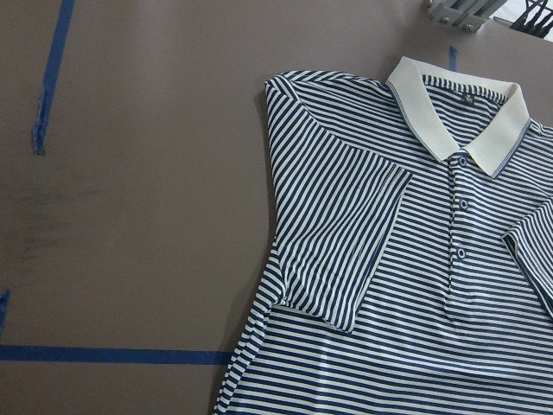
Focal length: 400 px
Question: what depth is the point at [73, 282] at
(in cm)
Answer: 29.5 cm.

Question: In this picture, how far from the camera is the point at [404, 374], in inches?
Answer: 13.6 in.

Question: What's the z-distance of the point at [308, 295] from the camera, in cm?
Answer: 33.7 cm.

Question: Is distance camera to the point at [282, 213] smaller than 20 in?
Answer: Yes.

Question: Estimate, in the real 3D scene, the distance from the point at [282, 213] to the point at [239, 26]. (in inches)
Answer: 7.5 in.

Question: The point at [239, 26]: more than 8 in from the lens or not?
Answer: Yes.

